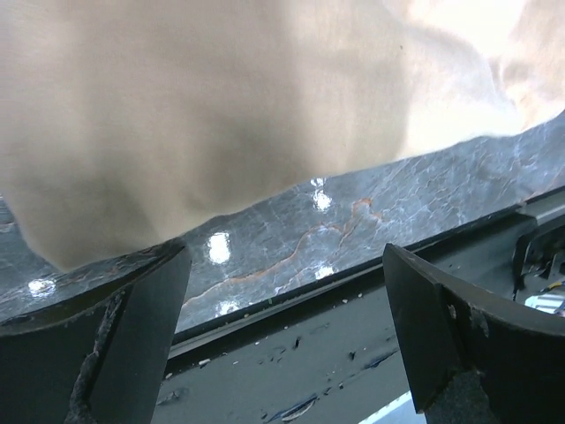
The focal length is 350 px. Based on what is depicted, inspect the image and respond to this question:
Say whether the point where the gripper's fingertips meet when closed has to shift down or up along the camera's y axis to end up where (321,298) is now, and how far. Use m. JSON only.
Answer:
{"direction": "down", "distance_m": 0.032}

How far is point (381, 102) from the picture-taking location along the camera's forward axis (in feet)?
0.405

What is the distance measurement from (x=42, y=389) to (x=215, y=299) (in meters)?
0.106

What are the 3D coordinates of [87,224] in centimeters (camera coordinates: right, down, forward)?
(-6.3, 0.4, 10.9)

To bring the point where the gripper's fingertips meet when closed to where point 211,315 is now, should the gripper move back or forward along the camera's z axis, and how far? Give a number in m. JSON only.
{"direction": "forward", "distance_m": 0.020}

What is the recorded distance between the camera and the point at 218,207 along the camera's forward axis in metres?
0.124

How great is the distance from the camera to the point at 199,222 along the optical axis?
0.417ft

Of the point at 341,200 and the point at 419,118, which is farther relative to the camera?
the point at 341,200

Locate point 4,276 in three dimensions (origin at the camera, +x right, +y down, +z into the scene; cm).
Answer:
(-10.0, 2.2, 12.1)

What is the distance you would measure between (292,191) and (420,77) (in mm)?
75

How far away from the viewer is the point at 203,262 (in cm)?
15.9

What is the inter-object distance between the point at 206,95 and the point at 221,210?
0.137ft

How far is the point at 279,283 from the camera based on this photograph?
18.5 centimetres

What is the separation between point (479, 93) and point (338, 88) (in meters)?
0.079

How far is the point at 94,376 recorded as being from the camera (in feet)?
0.257

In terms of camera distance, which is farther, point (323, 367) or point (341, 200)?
point (323, 367)

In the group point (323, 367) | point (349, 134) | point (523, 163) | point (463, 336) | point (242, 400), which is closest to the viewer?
point (463, 336)

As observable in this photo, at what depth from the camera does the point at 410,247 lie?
0.767ft

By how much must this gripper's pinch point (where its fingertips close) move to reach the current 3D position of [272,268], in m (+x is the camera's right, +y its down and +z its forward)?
(-0.006, 0.010, 0.030)

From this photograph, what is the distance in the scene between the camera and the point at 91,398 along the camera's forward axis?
7.7 cm

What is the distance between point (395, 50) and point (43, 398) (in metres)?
0.137

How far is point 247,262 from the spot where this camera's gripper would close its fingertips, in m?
0.028

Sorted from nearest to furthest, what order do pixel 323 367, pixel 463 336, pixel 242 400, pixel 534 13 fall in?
pixel 463 336 → pixel 534 13 → pixel 242 400 → pixel 323 367

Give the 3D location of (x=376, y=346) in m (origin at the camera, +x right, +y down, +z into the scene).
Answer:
(0.063, 0.094, 0.243)

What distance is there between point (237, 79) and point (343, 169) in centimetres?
5.4

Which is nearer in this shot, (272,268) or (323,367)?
(272,268)

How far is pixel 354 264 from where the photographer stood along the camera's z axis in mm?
209
